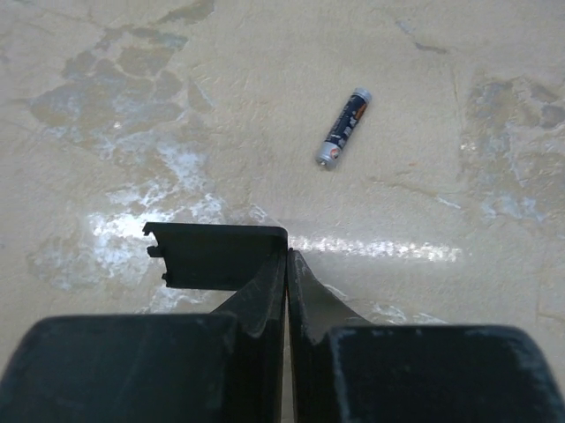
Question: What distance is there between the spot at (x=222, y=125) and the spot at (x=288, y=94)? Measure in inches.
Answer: Looks like 1.5 in.

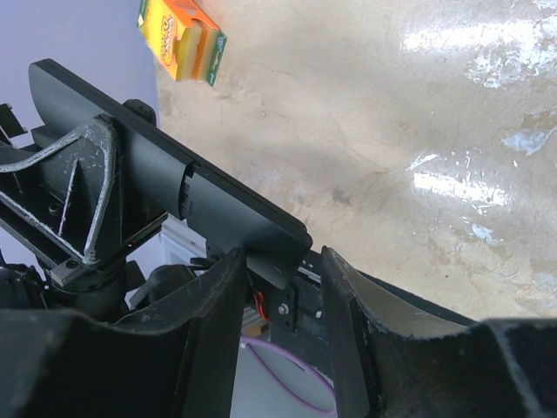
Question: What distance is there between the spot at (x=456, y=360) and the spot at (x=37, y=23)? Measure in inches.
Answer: Looks like 25.4 in.

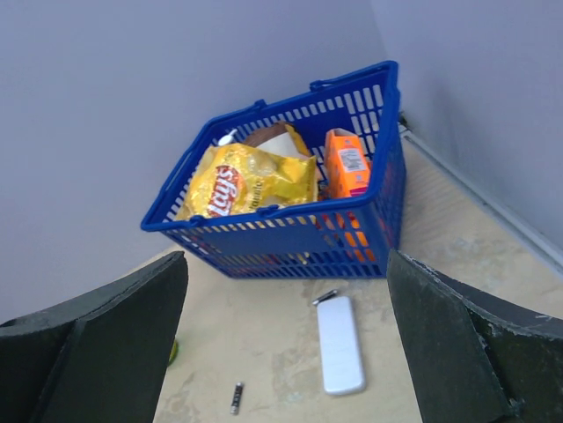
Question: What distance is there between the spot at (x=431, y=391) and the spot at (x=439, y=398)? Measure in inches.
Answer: Looks like 0.2 in.

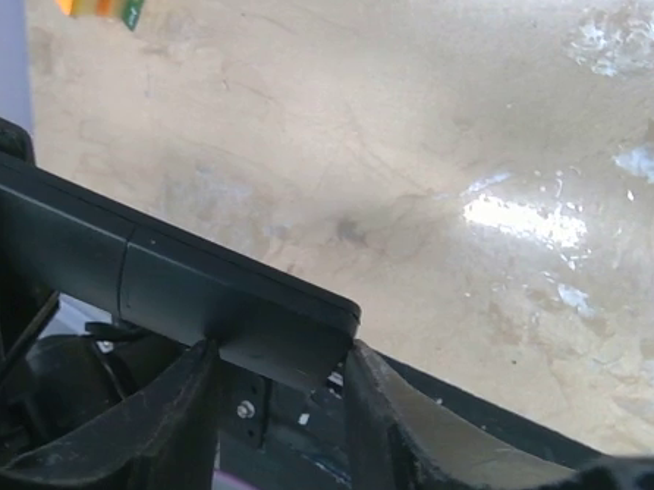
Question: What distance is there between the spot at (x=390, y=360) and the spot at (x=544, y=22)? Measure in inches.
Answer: Looks like 7.8 in.

